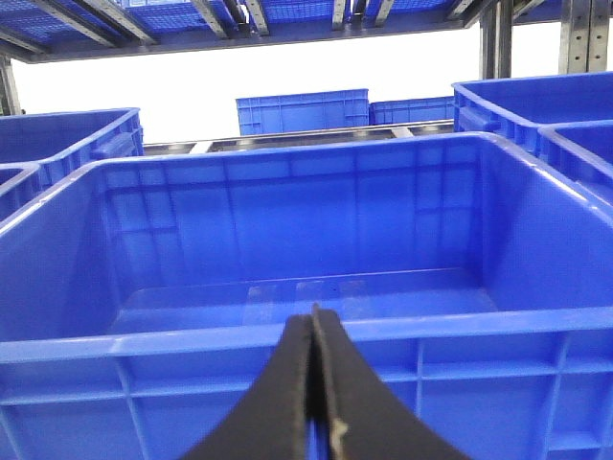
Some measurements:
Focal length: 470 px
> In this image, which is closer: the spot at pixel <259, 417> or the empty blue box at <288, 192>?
the spot at pixel <259, 417>
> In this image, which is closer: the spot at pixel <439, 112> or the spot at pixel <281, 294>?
the spot at pixel <281, 294>
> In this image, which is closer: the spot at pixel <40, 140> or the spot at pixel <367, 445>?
the spot at pixel <367, 445>
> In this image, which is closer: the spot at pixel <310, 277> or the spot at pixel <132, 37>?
the spot at pixel <310, 277>
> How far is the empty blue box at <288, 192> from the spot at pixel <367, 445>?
0.456 m
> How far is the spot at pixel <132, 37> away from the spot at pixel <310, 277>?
1.929 m
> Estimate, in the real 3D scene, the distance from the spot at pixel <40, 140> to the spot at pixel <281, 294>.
0.574 m
